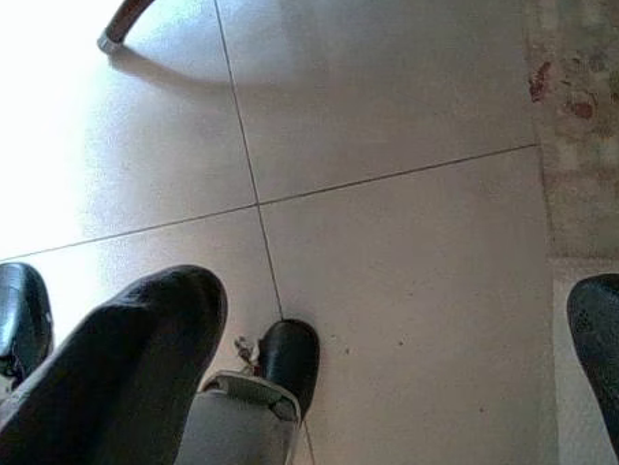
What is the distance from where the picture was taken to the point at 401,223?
2.067 feet

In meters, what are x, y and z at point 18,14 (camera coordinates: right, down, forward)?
(-0.330, -0.248, 0.648)

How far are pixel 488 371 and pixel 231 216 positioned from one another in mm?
348

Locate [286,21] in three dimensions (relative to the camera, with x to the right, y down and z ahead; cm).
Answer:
(-2.6, -24.2, 63.3)

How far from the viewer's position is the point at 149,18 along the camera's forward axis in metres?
0.639

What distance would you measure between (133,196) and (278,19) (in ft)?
0.855

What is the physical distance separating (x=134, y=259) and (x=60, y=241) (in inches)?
3.38

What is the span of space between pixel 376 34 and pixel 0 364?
1.784 feet

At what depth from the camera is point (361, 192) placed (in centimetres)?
63.1

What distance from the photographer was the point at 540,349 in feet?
2.044

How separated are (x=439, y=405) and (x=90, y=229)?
44.9 cm

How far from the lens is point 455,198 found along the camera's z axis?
0.629 meters

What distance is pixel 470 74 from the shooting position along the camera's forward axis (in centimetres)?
63.1

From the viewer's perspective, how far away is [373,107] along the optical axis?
631mm

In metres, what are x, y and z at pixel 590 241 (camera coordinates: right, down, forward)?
(0.333, 0.011, 0.623)

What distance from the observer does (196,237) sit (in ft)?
2.080

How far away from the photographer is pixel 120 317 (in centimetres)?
7.5

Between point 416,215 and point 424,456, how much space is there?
11.08 inches
